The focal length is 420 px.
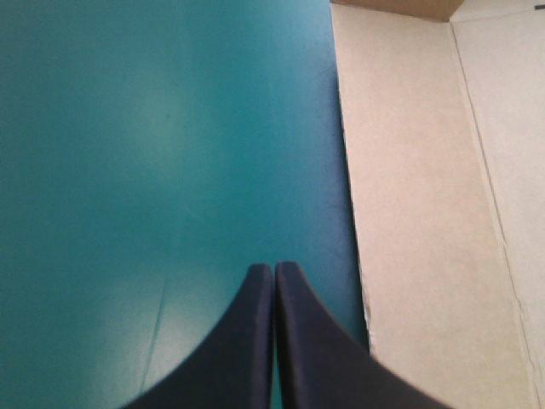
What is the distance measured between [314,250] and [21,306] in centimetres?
21.4

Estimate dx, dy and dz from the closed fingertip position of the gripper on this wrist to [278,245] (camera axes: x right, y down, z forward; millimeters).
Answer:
(4, 11, 167)

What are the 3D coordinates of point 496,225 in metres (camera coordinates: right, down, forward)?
(0.143, 0.026, 0.268)

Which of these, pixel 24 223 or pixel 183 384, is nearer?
pixel 183 384

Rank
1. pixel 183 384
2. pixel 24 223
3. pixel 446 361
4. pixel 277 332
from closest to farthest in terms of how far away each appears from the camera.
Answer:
pixel 183 384, pixel 277 332, pixel 446 361, pixel 24 223

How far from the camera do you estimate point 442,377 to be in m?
0.248

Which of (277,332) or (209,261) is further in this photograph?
(209,261)

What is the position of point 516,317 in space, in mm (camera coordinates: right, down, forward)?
(146, 79, 251)

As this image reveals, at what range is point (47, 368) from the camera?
0.950 feet

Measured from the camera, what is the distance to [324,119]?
309 millimetres

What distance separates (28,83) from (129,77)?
0.094 m

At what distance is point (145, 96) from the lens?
342mm

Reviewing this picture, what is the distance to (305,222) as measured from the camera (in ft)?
0.946

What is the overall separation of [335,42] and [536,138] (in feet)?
0.509

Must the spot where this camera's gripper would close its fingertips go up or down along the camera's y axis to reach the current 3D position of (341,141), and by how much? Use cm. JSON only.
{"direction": "up", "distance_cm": 6.1}

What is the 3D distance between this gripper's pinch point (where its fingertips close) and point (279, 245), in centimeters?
16.7

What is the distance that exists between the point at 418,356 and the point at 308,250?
0.090 metres

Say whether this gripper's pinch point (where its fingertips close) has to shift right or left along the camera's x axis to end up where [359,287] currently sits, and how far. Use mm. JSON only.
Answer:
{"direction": "right", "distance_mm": 56}

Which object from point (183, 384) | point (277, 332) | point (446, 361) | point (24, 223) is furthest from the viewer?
point (24, 223)

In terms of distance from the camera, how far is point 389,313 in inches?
10.35

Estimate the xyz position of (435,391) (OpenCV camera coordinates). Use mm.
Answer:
(97, 121, 247)

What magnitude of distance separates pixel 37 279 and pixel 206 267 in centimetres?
12.7

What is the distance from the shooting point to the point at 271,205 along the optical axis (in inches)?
11.65

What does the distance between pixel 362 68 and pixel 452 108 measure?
7.1 cm

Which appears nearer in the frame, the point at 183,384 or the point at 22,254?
the point at 183,384

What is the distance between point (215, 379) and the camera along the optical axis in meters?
0.065

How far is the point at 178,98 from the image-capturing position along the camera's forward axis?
13.24 inches
